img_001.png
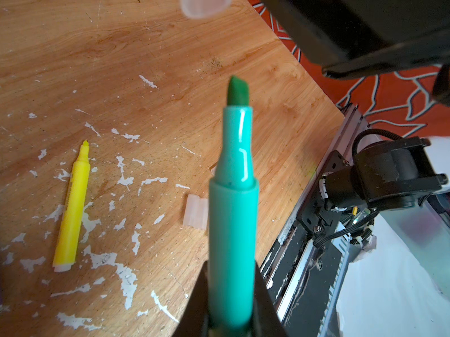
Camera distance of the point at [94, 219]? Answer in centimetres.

Approximately 20.3 cm.

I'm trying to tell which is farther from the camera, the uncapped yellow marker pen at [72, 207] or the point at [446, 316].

The point at [446, 316] is the more distant one.

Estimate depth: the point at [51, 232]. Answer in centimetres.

18.6 cm from the camera.

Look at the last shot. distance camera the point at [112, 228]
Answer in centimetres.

It's roughly 20.7 cm from the lens.

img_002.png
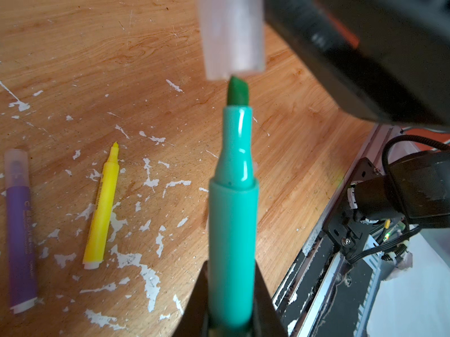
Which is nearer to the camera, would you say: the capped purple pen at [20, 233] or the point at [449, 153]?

The capped purple pen at [20, 233] is the nearer one.

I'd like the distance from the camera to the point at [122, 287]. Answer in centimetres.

Looks like 19.0 cm.

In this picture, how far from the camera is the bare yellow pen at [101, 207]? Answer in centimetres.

It's about 19.4 cm away.

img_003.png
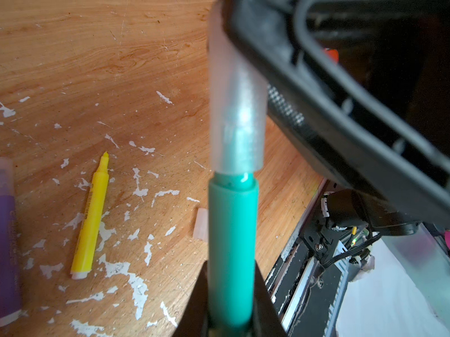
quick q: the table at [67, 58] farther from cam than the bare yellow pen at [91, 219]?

yes

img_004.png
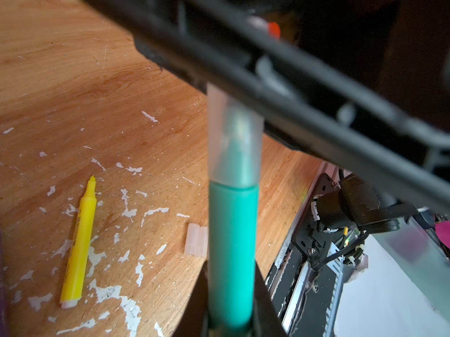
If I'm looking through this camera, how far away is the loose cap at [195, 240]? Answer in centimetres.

25.6 cm.

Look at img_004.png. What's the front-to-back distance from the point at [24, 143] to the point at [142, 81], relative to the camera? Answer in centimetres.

The point at [142, 81] is farther by 10.7 cm.

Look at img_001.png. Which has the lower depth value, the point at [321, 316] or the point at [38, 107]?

I'd say the point at [38, 107].

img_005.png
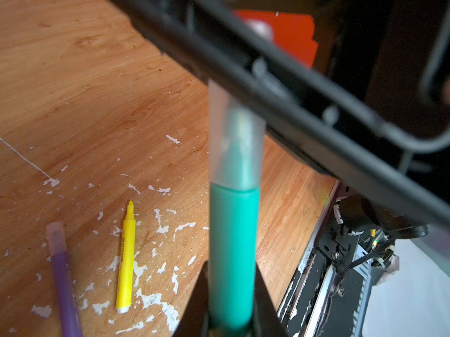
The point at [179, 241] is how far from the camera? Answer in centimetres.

Maybe 27.8 cm.

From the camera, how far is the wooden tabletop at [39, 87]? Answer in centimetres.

Depth: 30.3 cm.

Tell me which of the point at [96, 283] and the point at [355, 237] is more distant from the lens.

Looks like the point at [355, 237].

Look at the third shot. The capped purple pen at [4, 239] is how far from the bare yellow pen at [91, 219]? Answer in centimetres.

My estimate is 6.2 cm.

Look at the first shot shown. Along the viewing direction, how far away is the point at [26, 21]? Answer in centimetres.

Close to 23.5 cm.

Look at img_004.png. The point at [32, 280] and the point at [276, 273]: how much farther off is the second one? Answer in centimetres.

Around 11.8 cm, I think.

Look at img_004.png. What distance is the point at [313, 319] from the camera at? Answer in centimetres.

It's 29.3 cm away.

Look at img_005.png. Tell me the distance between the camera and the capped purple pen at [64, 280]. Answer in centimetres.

I'd say 21.6 cm.

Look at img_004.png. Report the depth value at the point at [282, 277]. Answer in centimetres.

30.2 cm.

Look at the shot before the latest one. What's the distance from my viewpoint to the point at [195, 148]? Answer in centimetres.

Approximately 32.1 cm.

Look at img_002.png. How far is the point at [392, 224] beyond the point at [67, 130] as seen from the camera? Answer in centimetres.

The point at [392, 224] sits 13.5 cm further back.

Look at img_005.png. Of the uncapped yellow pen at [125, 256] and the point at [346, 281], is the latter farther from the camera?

yes

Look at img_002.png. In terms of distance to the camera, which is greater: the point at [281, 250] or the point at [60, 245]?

The point at [281, 250] is deeper.

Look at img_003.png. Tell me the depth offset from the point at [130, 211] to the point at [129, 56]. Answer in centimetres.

6.9 cm.

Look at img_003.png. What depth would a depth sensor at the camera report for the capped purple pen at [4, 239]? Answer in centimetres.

Looks like 16.6 cm.

